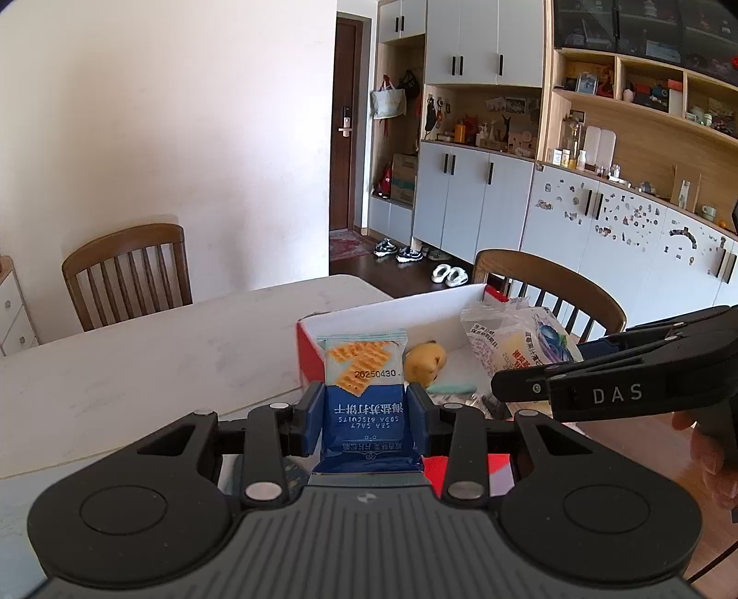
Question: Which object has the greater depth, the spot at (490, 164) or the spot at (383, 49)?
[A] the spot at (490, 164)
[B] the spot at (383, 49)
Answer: B

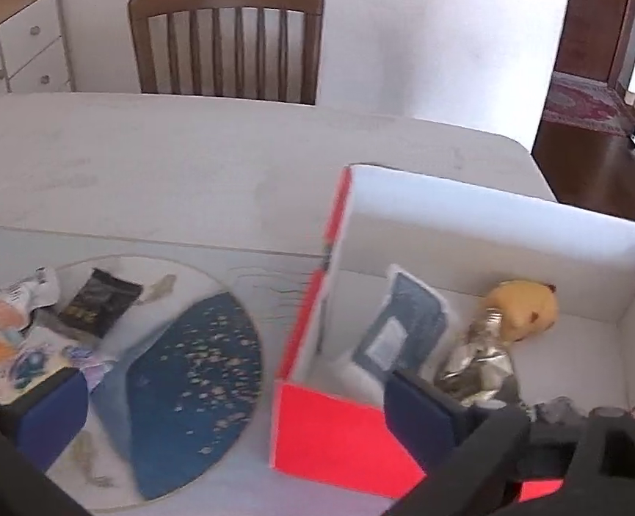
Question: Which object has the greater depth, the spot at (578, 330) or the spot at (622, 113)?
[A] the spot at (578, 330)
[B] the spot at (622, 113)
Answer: B

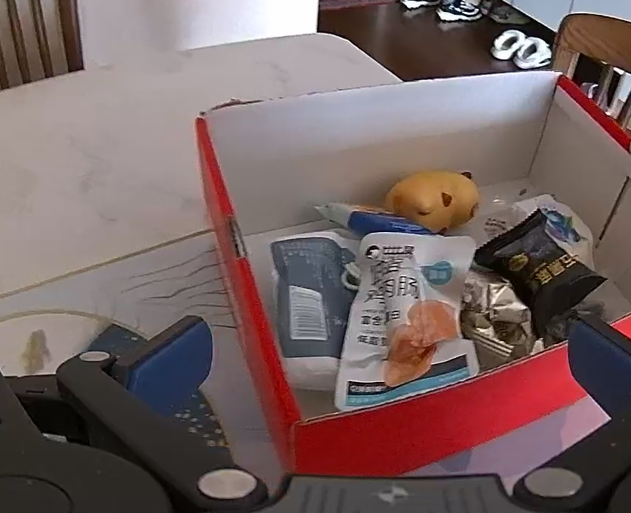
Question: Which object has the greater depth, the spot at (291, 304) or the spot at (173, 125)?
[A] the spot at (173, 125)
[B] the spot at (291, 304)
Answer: A

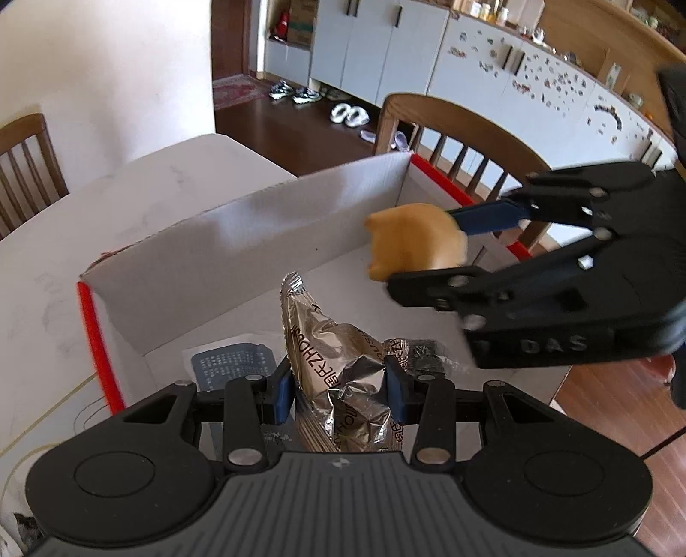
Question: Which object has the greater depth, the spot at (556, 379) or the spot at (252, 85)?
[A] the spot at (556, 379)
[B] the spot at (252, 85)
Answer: B

